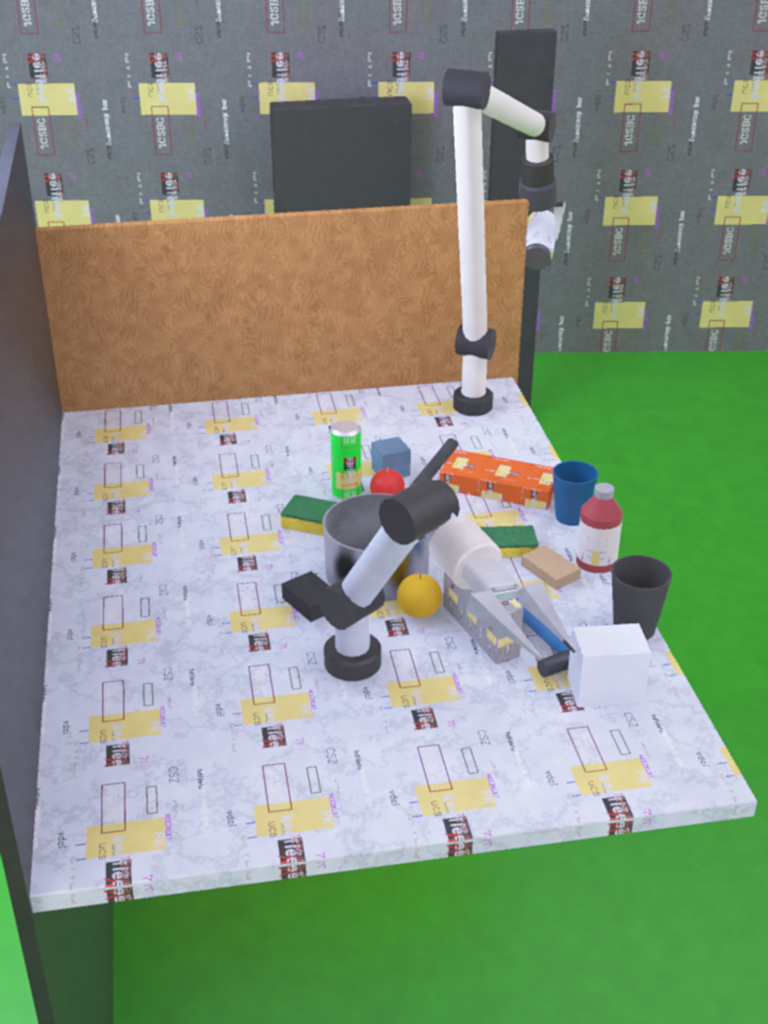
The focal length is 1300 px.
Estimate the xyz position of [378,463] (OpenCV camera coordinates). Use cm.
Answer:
(-1.0, -8.7, 232.0)

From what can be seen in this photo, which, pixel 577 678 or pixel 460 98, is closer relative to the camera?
pixel 577 678

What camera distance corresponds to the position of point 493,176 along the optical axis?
12.797 ft

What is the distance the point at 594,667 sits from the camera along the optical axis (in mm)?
1772

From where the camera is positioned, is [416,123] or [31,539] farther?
[416,123]

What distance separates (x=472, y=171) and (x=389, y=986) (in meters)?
1.518

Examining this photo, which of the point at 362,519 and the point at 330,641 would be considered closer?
the point at 330,641

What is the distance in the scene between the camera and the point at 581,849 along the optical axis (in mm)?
2779

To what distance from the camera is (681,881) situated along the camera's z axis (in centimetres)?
270.6

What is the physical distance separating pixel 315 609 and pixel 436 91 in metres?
2.830

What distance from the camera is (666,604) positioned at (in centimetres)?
352.0

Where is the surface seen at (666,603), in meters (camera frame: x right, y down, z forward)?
(0.767, 0.248, 3.524)

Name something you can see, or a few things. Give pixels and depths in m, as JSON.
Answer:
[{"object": "can", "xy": [346, 459], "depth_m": 2.217}, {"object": "bottle", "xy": [599, 531], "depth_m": 2.038}]

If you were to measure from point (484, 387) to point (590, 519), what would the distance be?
56.2 centimetres

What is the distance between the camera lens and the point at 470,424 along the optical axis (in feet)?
8.199

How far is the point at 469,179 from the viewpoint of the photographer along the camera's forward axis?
7.239 feet

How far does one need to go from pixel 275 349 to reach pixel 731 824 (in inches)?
56.22

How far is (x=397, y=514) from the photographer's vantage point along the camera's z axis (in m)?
1.617
